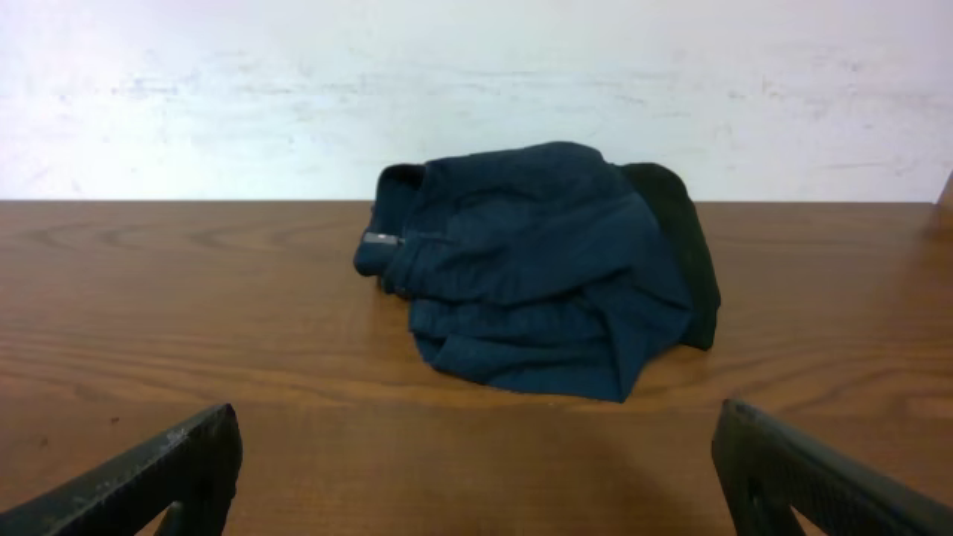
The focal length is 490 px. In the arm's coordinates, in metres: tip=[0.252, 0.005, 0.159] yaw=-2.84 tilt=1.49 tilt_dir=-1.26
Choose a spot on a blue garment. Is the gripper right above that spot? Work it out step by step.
Blue garment: pixel (514, 238)
Where the gripper would land: below the image
Offset right in the image ≈ 0.028 m
Offset up in the image ≈ 0.299 m
Image right, in the arm's axes = (cos(yaw), sin(yaw)) = (cos(-2.84), sin(-2.84)) = (-0.955, -0.297)
Image up, in the arm's axes = (-sin(yaw), cos(yaw)) = (0.297, -0.955)
Move = offset right * image right + offset up * image up = 0.028 * (-0.955, -0.297) + 0.299 * (0.297, -0.955) = (0.062, -0.294) m
New position = tip + move = (0.252, 0.005) + (0.062, -0.294) = (0.314, -0.289) m
Length of the move = sqrt(0.062^2 + (-0.294)^2) = 0.300 m
Lined up (within 0.02 m)? 0.300 >= 0.02, so no
